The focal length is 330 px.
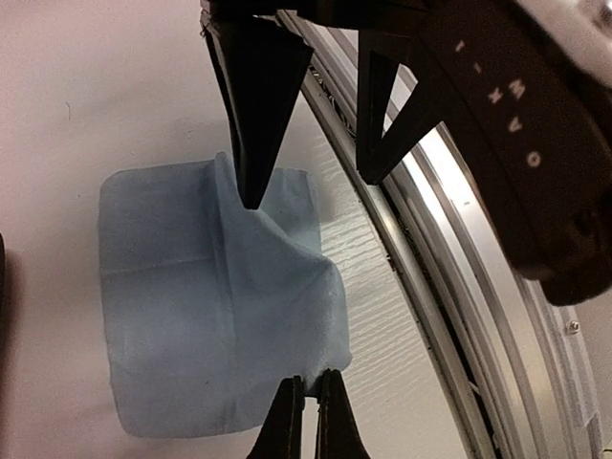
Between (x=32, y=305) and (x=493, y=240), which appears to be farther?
(x=493, y=240)

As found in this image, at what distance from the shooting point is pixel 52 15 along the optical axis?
7.52 inches

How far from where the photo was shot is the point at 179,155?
172mm

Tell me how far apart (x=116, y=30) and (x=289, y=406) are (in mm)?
268

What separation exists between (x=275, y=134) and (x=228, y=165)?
0.079 meters

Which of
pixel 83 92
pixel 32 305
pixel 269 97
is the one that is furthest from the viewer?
pixel 83 92

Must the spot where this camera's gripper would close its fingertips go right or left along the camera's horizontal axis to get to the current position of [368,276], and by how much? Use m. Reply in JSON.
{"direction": "right", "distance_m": 0.038}

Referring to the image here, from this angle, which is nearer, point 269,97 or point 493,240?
point 269,97

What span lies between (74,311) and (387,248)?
18.2 cm

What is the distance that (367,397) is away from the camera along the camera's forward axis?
149mm

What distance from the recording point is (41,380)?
4.71 inches

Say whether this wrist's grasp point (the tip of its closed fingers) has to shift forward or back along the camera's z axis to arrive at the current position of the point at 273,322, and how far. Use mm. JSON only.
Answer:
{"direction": "forward", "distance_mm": 59}

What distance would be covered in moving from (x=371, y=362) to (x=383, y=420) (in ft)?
0.111

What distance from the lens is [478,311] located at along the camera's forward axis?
6.37 inches

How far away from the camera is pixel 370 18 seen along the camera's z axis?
6.8 centimetres

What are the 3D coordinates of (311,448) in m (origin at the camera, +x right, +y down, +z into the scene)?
(0.007, 0.112, 0.136)

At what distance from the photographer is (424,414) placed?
5.90 inches

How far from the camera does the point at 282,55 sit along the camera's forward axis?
78 millimetres

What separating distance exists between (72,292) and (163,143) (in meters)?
0.096

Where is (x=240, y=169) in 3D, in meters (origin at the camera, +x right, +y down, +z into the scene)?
(-0.021, -0.020, 0.121)

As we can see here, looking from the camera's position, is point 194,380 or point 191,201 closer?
point 194,380

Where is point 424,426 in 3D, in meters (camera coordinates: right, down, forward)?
(0.071, 0.113, 0.147)

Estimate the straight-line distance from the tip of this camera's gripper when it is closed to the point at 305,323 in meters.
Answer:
0.061

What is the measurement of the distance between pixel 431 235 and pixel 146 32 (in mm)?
242

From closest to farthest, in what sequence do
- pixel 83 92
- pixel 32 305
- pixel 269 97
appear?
pixel 269 97 → pixel 32 305 → pixel 83 92

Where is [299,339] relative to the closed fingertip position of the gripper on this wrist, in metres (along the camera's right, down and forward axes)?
(0.002, 0.003, 0.058)

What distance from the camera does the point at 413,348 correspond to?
160 millimetres
